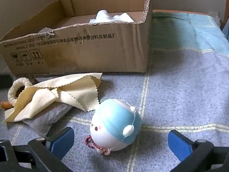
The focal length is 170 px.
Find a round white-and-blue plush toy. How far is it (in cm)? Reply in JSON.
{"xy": [115, 125], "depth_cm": 12.7}
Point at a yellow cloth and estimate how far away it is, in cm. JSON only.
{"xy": [54, 94], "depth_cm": 19.8}
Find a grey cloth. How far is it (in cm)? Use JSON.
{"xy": [47, 120], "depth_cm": 18.2}
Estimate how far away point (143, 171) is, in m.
0.14
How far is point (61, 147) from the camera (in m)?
0.11
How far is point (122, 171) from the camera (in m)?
0.15
